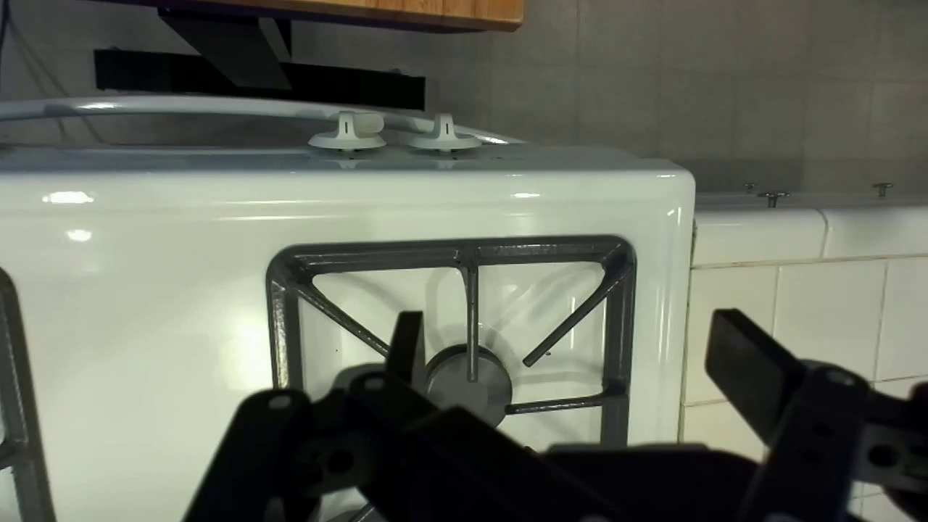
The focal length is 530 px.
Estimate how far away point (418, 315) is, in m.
0.154
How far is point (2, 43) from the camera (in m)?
0.958
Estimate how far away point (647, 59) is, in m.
1.248
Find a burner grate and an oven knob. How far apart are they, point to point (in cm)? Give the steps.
Burner grate: at (304, 262), depth ≈ 33.0 cm
Oven knob: at (443, 140), depth ≈ 39.4 cm
Difference across the image ≈ 12.3 cm
Depth difference = 39.4 - 33.0 = 6.4 cm
Straight-line distance = √(difference across the image² + depth difference²) = √(12.3² + 6.4²) = 13.9 cm
